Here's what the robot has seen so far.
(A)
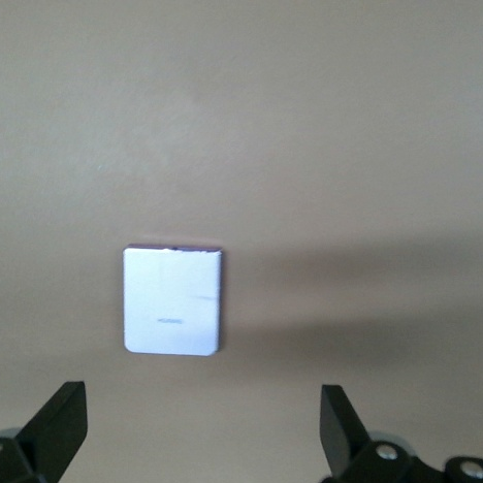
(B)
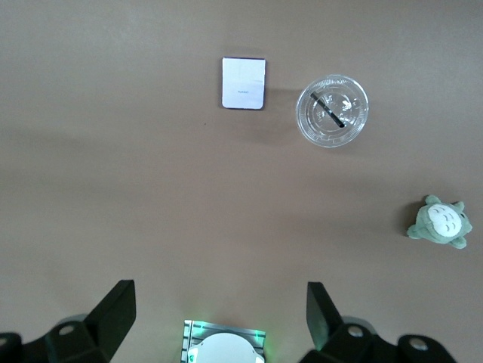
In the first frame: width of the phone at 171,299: 8 centimeters
